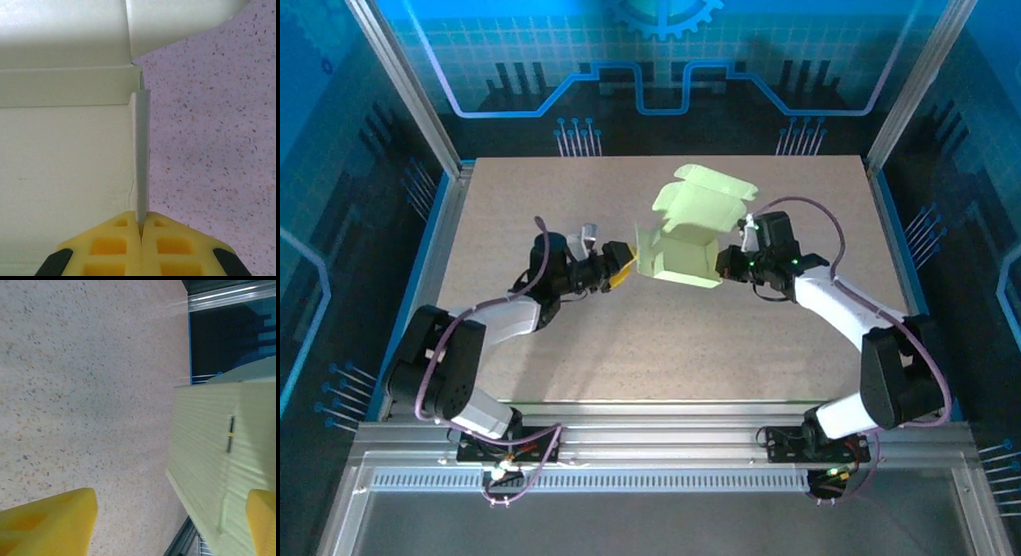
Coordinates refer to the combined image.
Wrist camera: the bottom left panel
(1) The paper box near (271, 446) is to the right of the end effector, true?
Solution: yes
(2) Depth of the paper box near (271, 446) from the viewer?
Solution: It's 9.6cm away.
